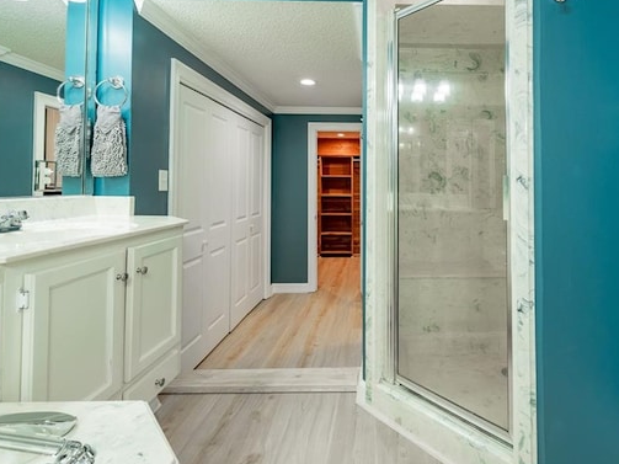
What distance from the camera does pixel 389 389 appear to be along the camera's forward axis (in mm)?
1881

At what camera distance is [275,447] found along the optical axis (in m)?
1.70

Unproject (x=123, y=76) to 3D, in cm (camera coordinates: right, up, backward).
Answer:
(-99, 83, -201)

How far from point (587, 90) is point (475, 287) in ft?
3.94

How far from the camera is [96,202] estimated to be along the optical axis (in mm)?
2043

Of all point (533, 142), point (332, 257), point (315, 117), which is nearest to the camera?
point (533, 142)

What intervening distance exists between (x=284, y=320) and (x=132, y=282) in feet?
7.37

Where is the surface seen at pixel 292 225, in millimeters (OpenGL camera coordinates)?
(-201, 77, -4516)

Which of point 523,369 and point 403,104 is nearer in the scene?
point 523,369

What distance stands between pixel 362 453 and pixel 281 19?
2.36 meters

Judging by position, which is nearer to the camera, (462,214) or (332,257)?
(462,214)

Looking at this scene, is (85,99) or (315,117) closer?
(85,99)

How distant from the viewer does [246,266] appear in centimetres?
379

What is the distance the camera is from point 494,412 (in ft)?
5.12

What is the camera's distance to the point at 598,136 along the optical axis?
128cm

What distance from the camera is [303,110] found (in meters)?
4.43

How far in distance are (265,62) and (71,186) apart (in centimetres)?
169

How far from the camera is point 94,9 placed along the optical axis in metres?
2.01

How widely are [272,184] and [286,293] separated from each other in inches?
52.1

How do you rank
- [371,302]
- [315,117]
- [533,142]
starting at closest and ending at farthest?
[533,142], [371,302], [315,117]

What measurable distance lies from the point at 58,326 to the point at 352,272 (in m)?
4.88

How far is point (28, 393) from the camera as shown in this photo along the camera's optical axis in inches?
40.3

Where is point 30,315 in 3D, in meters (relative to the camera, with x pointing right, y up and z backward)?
(-0.74, -0.22, -1.03)
